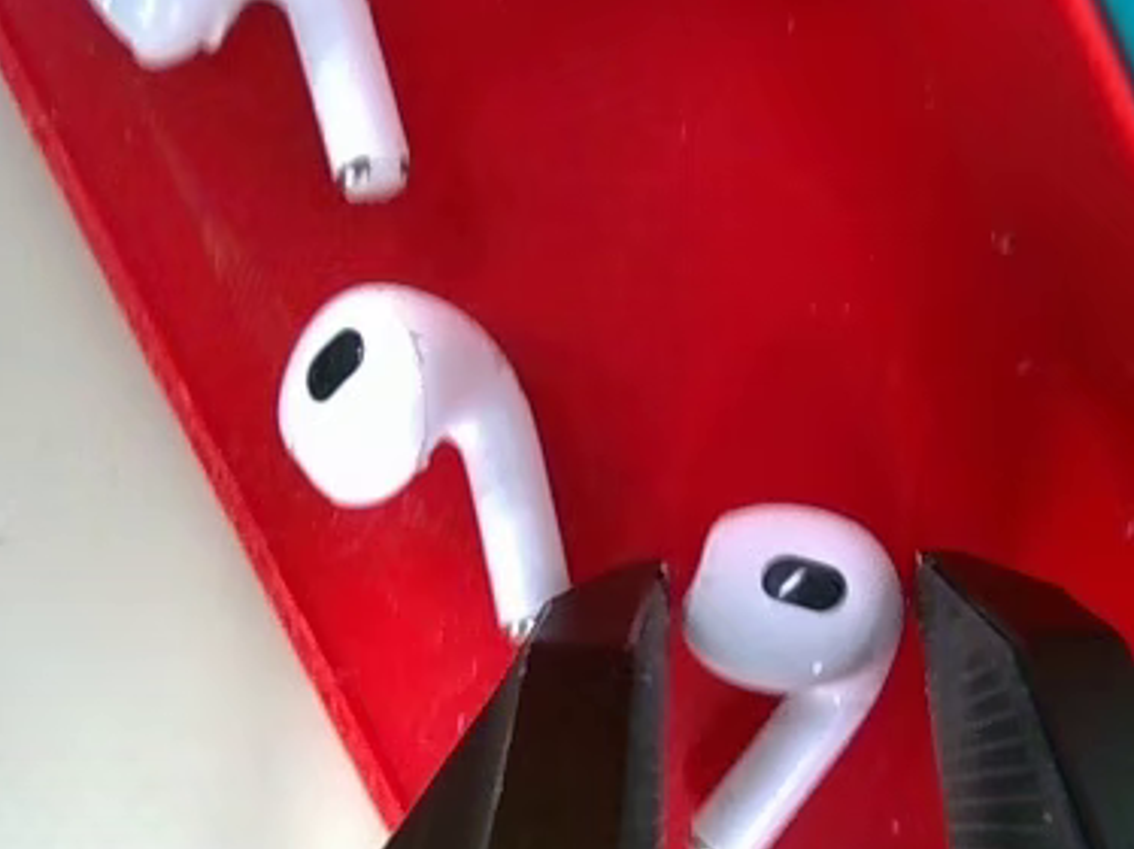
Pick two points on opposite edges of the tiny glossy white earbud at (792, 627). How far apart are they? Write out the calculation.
Actual span: about 2.8 cm
Opposite edges: (792, 507), (792, 817)
Span in pixels = 817 - 507 = 310 px
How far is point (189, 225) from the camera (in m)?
0.11
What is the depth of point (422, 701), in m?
0.11
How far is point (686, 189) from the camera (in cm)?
10.8
